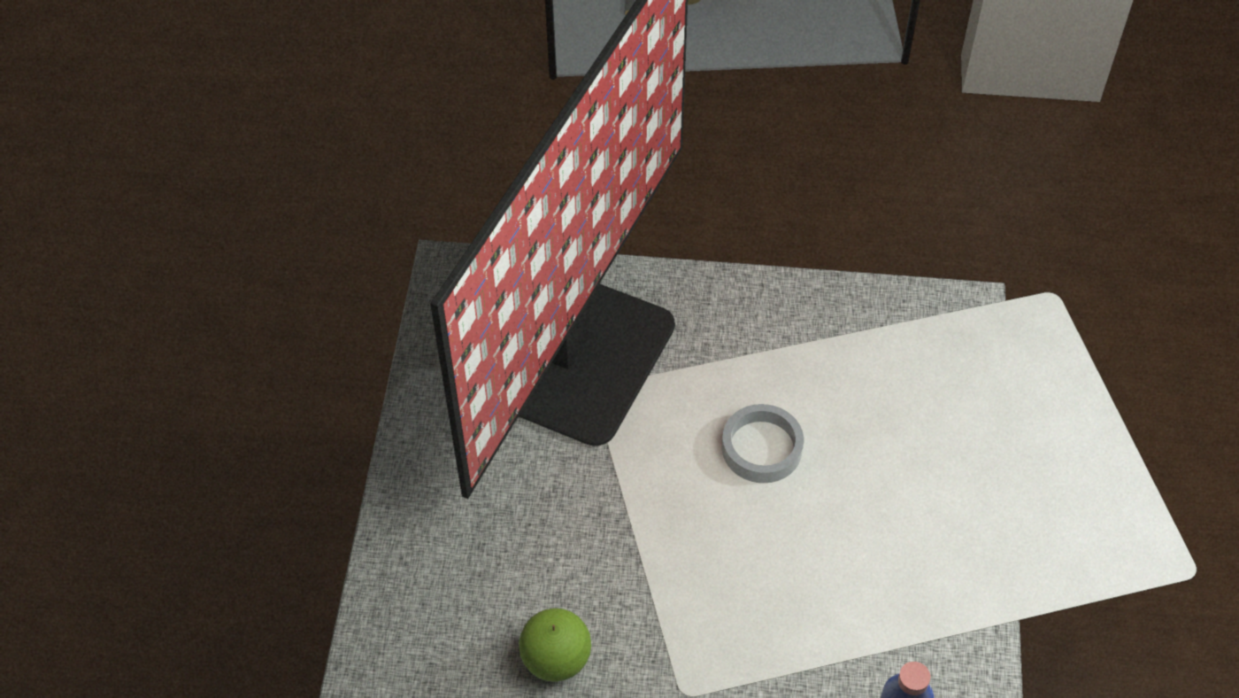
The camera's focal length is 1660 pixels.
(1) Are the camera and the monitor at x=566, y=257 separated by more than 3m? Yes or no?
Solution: no
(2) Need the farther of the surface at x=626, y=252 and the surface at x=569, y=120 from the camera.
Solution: surface at x=626, y=252
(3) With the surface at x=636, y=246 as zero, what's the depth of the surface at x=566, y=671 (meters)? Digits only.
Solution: -1.44
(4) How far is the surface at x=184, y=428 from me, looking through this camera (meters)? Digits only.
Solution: 2.98
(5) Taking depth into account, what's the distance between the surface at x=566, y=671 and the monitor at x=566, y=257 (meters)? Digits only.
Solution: 0.45
